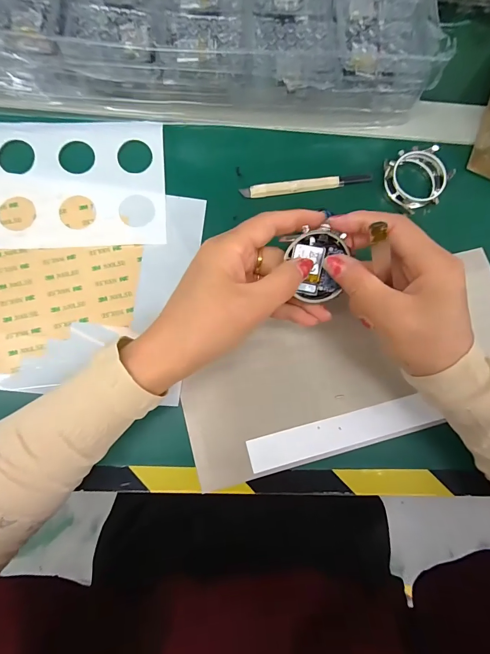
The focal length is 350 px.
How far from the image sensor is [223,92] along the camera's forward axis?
0.302m

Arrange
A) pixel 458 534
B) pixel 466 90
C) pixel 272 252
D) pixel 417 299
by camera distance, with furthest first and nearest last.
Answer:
1. pixel 458 534
2. pixel 466 90
3. pixel 272 252
4. pixel 417 299

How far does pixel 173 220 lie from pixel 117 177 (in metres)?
0.059

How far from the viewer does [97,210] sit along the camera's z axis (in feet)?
0.942

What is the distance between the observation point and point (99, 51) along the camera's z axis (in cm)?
27.2

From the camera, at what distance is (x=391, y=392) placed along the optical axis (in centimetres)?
27.1

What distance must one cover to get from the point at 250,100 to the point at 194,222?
0.123 metres

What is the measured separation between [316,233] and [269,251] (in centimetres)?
3.1

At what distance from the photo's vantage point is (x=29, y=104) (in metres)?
0.283

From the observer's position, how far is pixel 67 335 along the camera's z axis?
0.882ft

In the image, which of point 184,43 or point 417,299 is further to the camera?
point 184,43

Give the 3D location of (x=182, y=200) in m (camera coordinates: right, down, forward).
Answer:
(-0.052, -0.105, 0.294)

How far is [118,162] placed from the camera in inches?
11.52

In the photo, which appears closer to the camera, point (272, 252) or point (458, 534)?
point (272, 252)

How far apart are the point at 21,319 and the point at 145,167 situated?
0.510 feet

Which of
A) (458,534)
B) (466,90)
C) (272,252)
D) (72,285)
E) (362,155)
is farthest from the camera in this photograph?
(458,534)

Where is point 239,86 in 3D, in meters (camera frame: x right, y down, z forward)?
(-0.005, -0.204, 0.299)

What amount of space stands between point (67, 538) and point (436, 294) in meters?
1.088

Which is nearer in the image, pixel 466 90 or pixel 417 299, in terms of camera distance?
pixel 417 299

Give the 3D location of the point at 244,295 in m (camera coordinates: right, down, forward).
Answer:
(0.000, -0.018, 0.201)

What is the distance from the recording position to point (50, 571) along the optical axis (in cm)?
90.1

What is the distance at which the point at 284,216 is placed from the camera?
0.216 m

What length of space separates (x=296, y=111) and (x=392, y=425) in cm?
28.1
